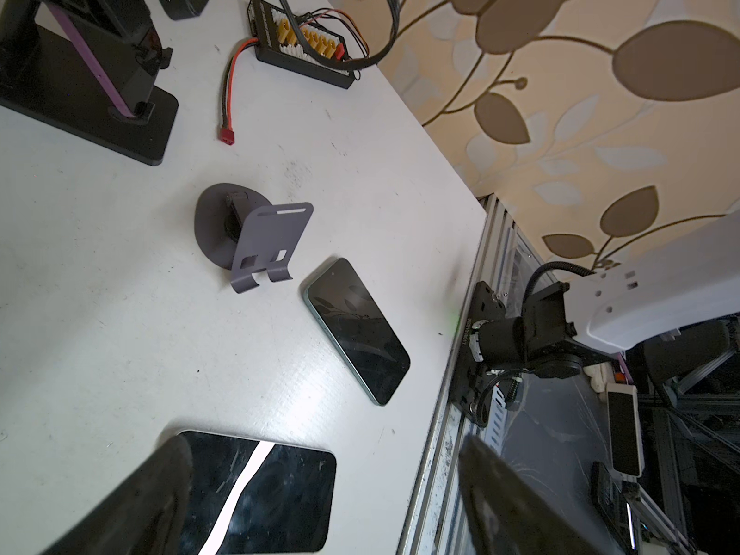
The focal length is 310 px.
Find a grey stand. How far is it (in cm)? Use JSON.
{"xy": [248, 232], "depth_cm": 22.7}
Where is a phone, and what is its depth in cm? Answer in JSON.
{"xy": [337, 297], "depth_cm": 32.8}
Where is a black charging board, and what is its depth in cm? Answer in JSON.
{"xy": [260, 20], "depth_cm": 35.6}
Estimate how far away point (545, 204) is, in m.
0.591
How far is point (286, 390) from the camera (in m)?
0.279
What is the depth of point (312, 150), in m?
0.373
